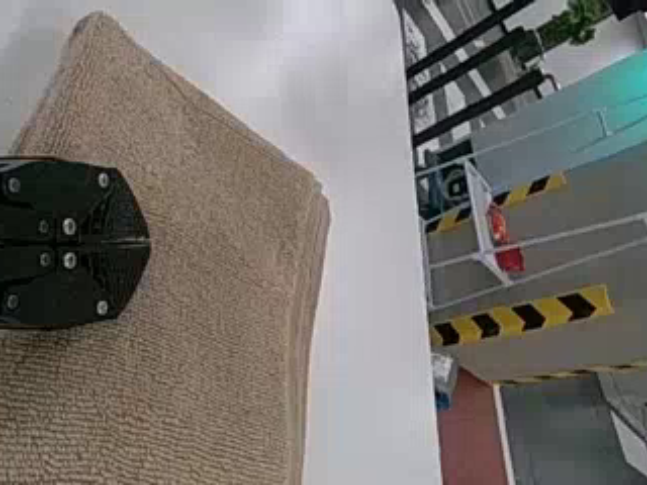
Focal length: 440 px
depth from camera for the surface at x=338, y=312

~0.32 metres

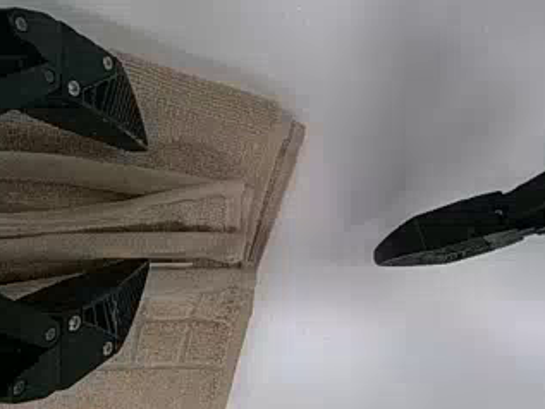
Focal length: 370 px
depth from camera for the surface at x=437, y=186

~0.32 metres

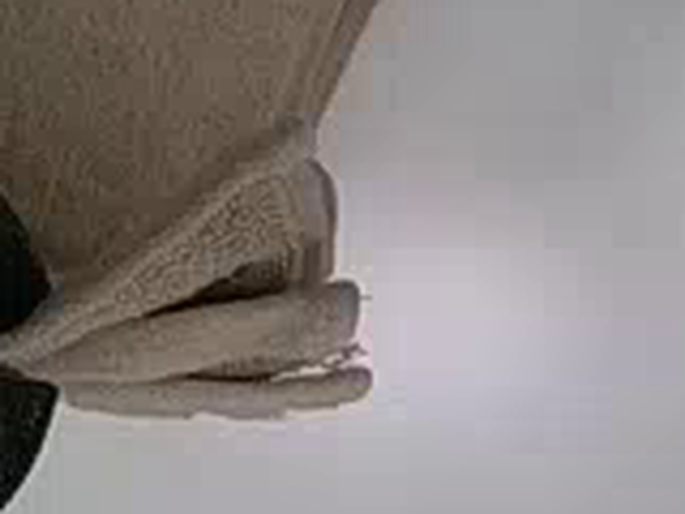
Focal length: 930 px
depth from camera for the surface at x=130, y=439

~0.39 metres

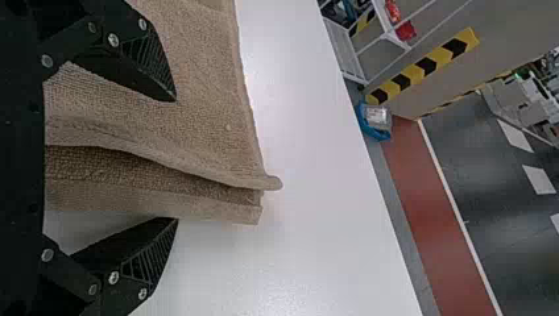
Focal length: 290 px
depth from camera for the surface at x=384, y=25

~1.74 metres

